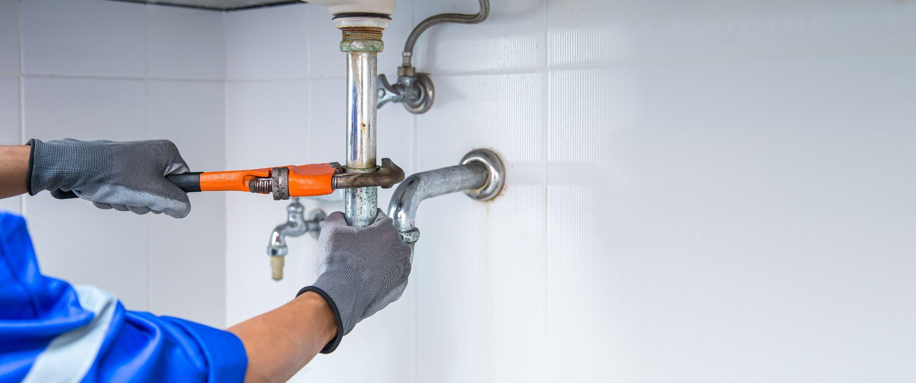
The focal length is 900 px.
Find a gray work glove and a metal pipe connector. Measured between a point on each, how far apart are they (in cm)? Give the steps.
Gray work glove: pixel (111, 173), depth ≈ 94.7 cm
Metal pipe connector: pixel (444, 183), depth ≈ 102.6 cm
Offset in the image plane ≈ 34.8 cm
Depth offset = 102.6 − 94.7 = 7.9 cm
Total distance = √(offset in the image plane² + depth offset²) = √(34.8² + 7.9²) = 35.7 cm
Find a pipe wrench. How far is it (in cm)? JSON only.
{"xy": [282, 180], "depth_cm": 88.8}
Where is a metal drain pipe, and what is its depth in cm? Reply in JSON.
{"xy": [361, 107], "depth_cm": 94.6}
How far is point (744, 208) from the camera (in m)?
0.925
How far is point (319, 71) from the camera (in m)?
1.270
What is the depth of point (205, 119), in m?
1.379
